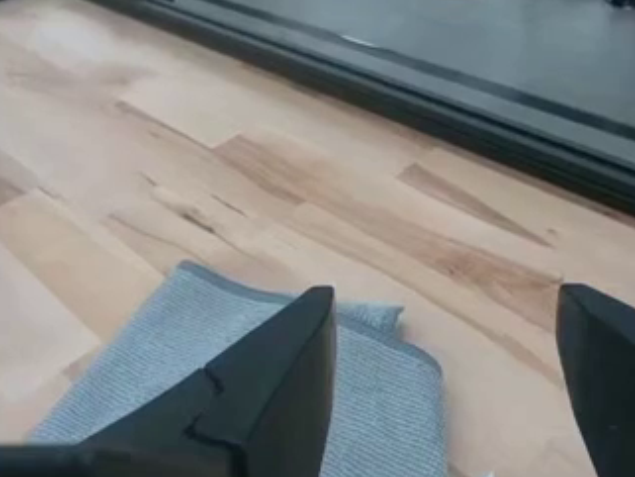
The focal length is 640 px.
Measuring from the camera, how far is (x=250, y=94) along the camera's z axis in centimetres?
48.1

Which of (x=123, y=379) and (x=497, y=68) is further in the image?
(x=497, y=68)

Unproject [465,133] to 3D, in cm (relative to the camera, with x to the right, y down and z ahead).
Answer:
(9.4, -6.6, 39.5)

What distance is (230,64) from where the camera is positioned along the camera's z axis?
0.523m

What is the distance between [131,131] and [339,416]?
0.288 m

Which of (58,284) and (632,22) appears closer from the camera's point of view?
(58,284)

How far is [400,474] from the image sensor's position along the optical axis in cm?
22.9

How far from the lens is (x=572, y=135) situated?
72.40 inches

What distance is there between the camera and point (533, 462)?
23.6cm

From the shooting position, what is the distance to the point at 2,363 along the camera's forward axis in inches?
12.25

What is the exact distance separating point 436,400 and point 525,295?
0.262 feet

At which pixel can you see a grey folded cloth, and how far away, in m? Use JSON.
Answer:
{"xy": [380, 440], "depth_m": 0.239}

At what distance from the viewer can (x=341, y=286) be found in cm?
32.0

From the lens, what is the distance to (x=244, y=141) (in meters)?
0.433

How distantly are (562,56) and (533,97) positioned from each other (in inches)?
12.99

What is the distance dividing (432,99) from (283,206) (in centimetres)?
13.0

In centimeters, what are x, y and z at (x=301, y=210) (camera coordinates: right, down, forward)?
(-0.8, -1.6, 36.8)
